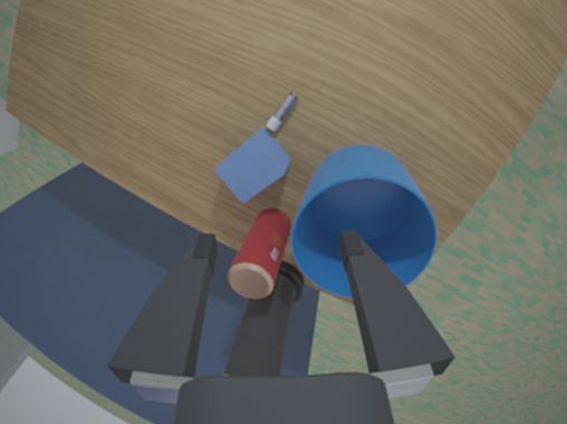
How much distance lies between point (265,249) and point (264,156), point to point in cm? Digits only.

11

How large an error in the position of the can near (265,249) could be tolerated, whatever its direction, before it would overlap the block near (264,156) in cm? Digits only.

4

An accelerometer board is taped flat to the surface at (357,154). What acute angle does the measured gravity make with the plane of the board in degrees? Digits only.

3

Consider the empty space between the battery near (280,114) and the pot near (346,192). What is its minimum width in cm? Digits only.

7

